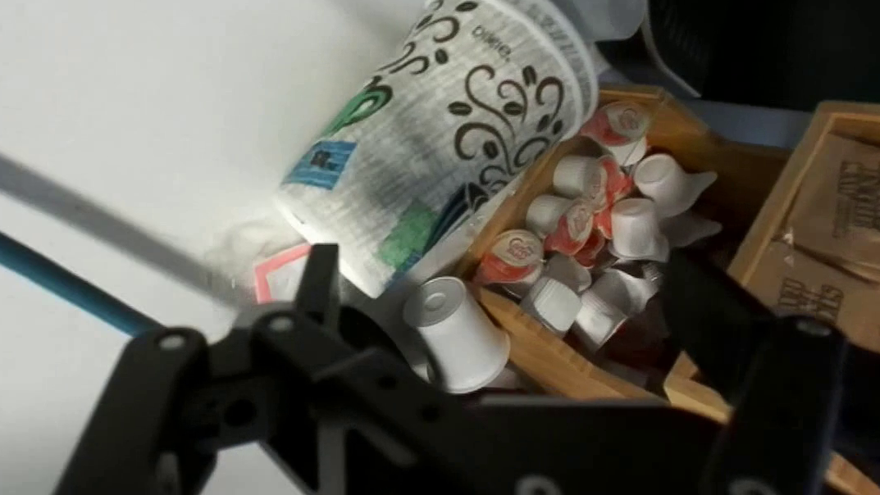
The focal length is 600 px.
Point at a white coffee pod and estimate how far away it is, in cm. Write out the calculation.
Location: (468, 344)
Edge pixels: (415, 290), (491, 380)
Apparent size = sqrt((491 - 415)**2 + (380 - 290)**2) = 118 px
Physical size ~ 6.1 cm
Depth = focal length * physical size / apparent size = 600 * 6.1 / 118 = 31.0 cm
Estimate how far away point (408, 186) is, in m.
0.24
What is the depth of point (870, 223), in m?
0.26
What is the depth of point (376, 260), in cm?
23.3
